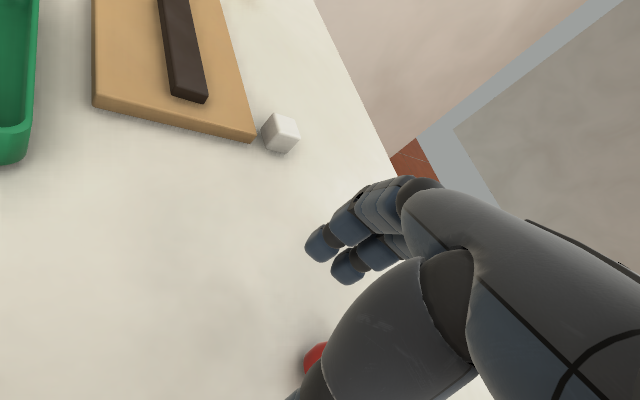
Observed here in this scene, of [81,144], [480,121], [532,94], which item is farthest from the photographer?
[480,121]

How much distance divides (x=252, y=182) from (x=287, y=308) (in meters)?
0.096

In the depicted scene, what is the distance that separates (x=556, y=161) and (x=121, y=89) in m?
3.659

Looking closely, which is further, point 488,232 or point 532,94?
point 532,94

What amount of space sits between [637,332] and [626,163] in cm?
362.1

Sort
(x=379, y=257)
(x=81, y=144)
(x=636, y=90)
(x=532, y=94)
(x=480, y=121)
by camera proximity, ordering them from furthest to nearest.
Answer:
1. (x=480, y=121)
2. (x=532, y=94)
3. (x=636, y=90)
4. (x=81, y=144)
5. (x=379, y=257)

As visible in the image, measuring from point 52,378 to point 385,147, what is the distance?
5.370 ft

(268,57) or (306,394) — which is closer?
(306,394)

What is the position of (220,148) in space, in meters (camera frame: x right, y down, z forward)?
(-0.074, -0.038, 0.254)

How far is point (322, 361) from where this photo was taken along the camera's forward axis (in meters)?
0.082

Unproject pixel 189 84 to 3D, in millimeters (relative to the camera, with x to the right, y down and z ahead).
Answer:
(-90, -79, 234)

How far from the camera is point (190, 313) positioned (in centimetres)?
17.7

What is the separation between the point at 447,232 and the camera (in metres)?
0.080

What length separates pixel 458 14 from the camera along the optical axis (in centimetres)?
109.8

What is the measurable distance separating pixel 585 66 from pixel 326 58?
354.4cm

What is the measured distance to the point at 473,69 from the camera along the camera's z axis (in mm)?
1361

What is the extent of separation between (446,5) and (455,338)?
1.227m

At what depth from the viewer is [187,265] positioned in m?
0.189

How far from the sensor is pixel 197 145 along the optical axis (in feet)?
0.792

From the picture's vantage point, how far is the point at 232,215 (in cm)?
22.8

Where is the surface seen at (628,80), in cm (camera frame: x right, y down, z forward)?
(250.4, -97.0, 276.4)

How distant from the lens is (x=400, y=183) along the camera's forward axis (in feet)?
0.409

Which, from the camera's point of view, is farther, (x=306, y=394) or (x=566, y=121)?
(x=566, y=121)
